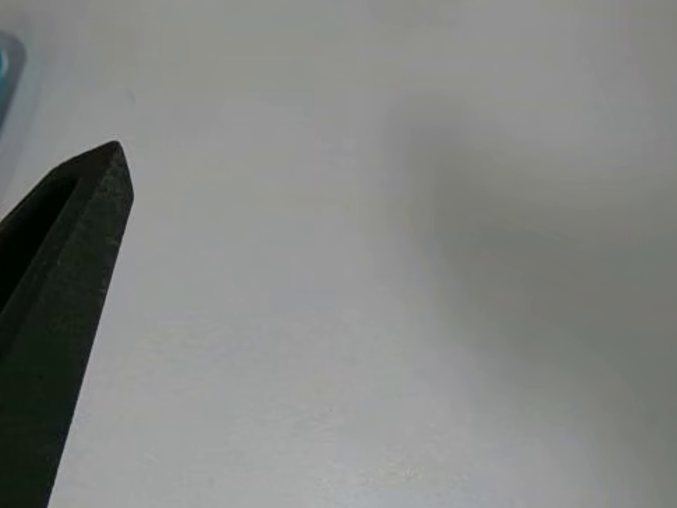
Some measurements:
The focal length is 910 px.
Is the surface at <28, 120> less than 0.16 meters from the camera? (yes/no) no
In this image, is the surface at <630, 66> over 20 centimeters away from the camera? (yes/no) yes
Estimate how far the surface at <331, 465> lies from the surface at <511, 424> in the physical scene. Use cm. roughly 4.9 centimeters
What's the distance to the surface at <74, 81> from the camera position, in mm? Around 273 millimeters.
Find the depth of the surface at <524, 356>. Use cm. Around 23.7 centimeters.
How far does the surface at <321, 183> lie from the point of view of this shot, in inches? It's 10.0 inches away.
